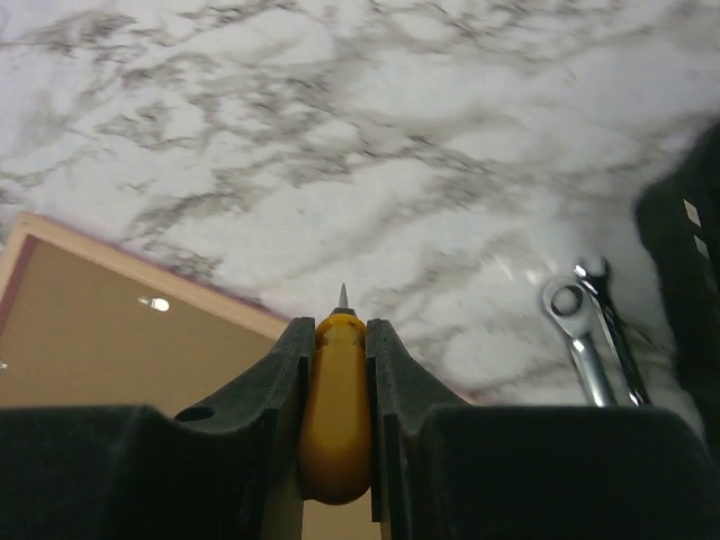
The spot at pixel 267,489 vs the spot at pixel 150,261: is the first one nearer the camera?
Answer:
yes
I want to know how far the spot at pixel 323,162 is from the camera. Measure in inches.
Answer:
Close to 13.9in.
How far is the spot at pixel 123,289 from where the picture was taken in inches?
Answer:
Depth: 14.1in.
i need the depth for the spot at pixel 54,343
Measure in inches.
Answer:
Roughly 14.3in from the viewpoint.
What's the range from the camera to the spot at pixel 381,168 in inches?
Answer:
13.7in or so.
